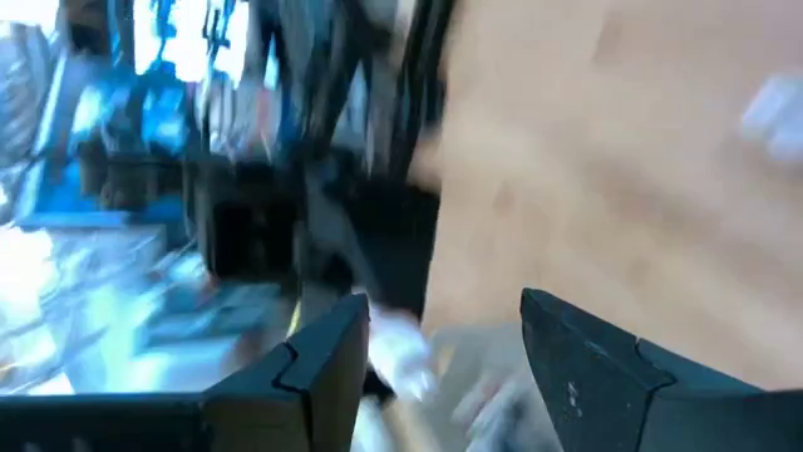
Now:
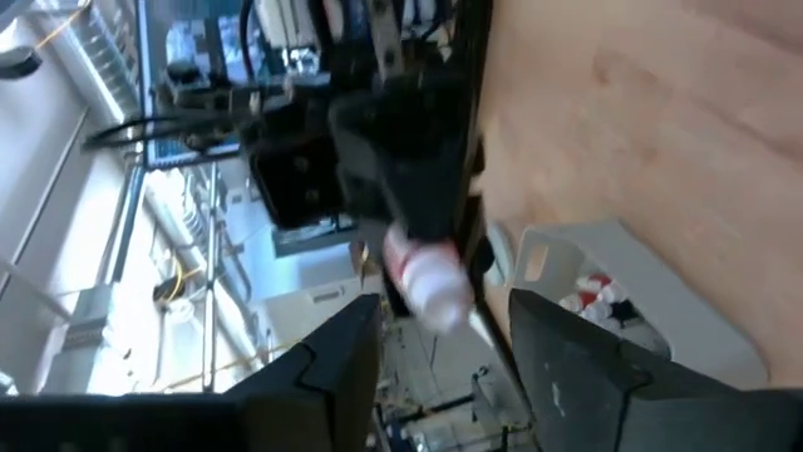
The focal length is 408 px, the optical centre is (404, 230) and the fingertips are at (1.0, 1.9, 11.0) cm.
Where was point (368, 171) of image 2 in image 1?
[335, 236]
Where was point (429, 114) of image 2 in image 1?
[403, 210]
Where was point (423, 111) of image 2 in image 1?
[399, 207]
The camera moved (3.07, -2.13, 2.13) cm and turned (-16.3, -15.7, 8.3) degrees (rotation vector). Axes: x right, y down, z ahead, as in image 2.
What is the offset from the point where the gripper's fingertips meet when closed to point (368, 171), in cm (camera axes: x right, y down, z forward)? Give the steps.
In image 1: (335, 236)
Lens distortion: small
Without the rotation = (335, 236) rotated by (16.3, 15.7, -8.3) degrees = (440, 119)
Disparity in x = 440 - 368 = 72 px
Pixels from centre = 440 - 404 = 36 px
Depth = (focal length * move right - pixels from centre * move ahead) / disparity = (408 * 3.07 - 36 * 2.13) / 72 = (1252.56 - 76.68) / 72 = 1175.88 / 72 = 16.3 cm
Right of the camera = (x - centre x) * depth / focal length = (368 - 404) * 16.3 / 408 = -1.4 cm
Down from the camera = (y - centre y) * depth / focal length = (171 - 230) * 16.3 / 408 = -2.4 cm
From the fingertips = (right, down, depth) - fingertips = (-1.4, -2.4, 16.3) - (1.0, 1.9, 11.0) = (-2.4, -4.3, 5.3) cm
Between the fingers? no
